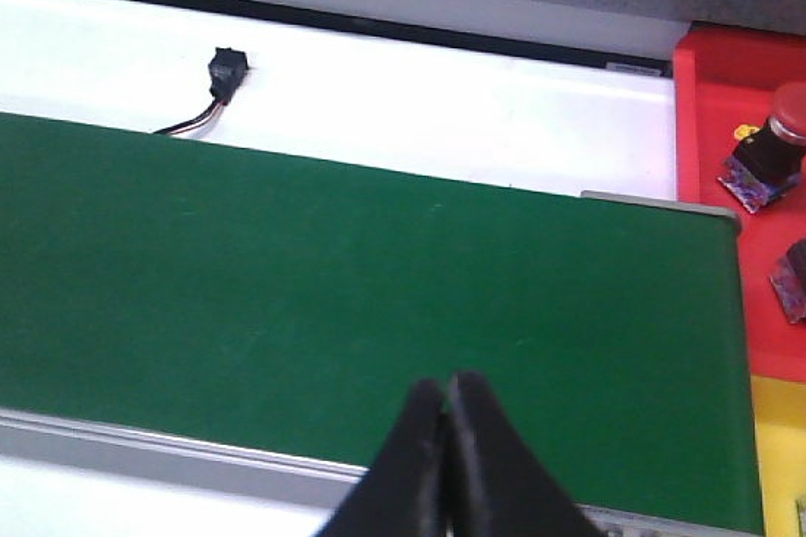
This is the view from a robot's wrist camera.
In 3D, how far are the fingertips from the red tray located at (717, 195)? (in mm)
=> 373 mm
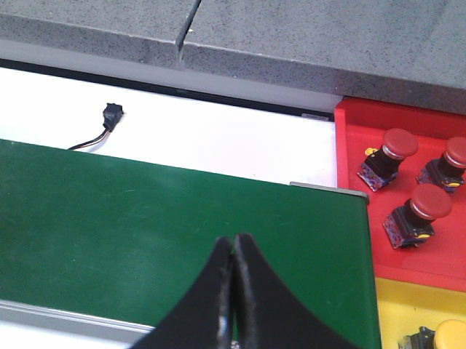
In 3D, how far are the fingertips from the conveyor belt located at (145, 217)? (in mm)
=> 218 mm
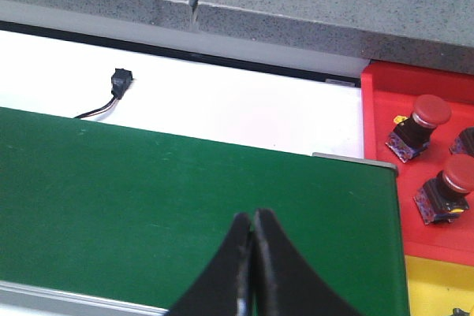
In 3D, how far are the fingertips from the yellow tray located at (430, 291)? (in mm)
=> 308 mm
